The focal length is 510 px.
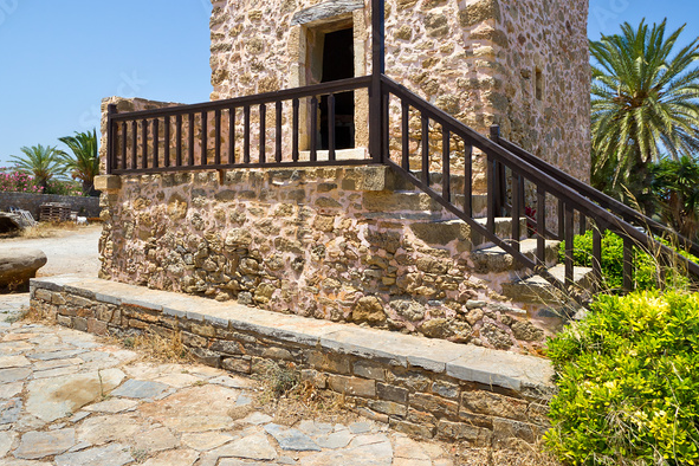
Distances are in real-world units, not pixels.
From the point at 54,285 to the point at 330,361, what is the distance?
4113 mm

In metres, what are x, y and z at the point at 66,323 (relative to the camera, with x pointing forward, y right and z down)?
(6.01, -3.32, 1.03)

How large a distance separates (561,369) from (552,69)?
5707 millimetres

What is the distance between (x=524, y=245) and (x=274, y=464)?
2.50 meters

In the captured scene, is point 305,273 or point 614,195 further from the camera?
point 614,195

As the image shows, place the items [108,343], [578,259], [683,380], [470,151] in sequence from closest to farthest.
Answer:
[683,380] → [470,151] → [578,259] → [108,343]

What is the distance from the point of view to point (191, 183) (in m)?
5.59

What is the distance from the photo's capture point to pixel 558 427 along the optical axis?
8.39ft

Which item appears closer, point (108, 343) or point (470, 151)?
point (470, 151)

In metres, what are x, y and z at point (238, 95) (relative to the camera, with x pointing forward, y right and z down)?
(7.63, -1.72, -2.15)

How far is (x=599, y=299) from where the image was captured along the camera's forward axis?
2.91m

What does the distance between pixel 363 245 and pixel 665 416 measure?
2.52m

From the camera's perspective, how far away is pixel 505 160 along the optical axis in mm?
3569

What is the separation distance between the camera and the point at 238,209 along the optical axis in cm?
519

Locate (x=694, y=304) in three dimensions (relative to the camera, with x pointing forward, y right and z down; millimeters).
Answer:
(2543, 1667, 331)

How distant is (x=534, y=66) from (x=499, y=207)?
2.54 m

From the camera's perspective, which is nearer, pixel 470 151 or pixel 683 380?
pixel 683 380

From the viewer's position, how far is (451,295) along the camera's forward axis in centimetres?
396

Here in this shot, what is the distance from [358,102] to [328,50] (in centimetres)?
297

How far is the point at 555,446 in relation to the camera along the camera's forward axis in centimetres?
257

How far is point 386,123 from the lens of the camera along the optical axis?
4.18m

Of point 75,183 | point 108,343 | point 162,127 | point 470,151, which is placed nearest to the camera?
point 470,151

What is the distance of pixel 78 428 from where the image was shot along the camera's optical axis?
3.54 meters
